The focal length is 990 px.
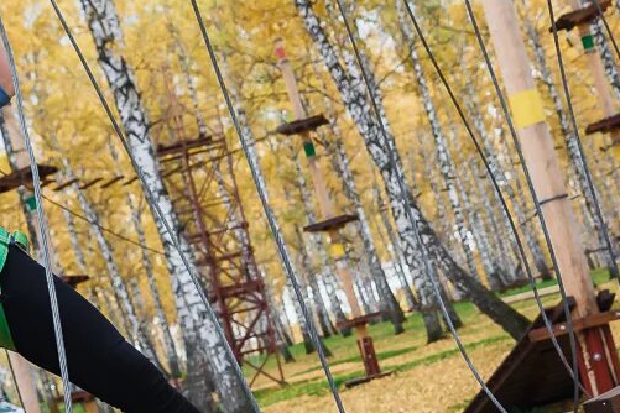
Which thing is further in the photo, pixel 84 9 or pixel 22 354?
pixel 84 9

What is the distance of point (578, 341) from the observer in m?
6.62

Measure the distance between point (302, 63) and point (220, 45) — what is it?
2.78 m

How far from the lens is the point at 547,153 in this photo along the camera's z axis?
6.34m

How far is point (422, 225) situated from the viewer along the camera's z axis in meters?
14.3

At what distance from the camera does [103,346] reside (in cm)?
215

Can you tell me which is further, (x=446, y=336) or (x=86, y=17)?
(x=446, y=336)

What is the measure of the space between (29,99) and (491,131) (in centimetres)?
1395

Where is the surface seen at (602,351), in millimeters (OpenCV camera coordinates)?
(1929, 965, 6670)

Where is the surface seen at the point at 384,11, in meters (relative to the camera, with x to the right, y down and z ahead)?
(1.68, -4.47, 22.96)

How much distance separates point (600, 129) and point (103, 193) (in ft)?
45.4

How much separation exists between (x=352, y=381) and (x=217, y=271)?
18.6ft

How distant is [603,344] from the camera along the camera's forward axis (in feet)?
21.9

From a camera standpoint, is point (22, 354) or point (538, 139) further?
point (538, 139)

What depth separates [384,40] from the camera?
24.9m

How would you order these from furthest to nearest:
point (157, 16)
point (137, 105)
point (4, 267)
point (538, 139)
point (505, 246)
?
point (505, 246) → point (157, 16) → point (137, 105) → point (538, 139) → point (4, 267)

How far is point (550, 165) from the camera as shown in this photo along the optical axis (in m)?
6.35

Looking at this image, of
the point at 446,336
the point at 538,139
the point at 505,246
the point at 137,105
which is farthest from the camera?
the point at 505,246

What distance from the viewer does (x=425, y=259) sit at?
436 cm

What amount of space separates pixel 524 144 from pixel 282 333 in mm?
23502

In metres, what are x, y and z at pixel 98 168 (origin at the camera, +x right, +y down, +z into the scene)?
(-4.93, -0.88, 22.81)

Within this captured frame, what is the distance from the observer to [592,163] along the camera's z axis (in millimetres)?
28934

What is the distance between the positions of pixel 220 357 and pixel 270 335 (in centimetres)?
1192
